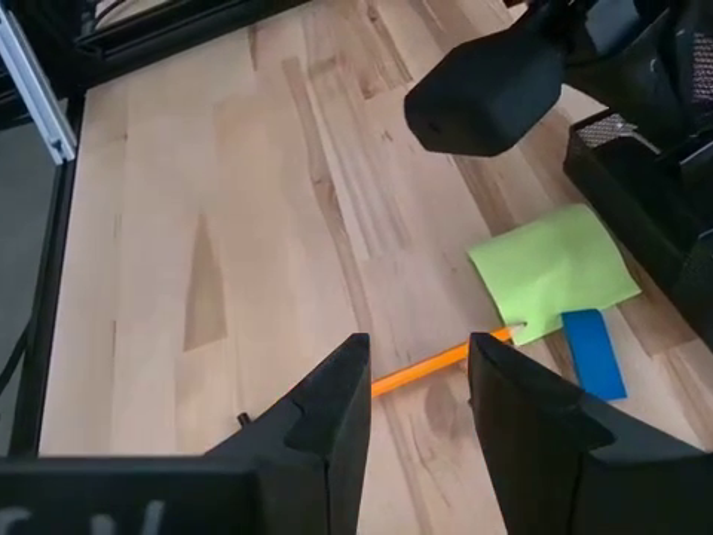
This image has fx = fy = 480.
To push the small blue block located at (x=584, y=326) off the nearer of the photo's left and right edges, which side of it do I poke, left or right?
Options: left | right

left

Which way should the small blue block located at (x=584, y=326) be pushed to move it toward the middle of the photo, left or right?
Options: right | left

left

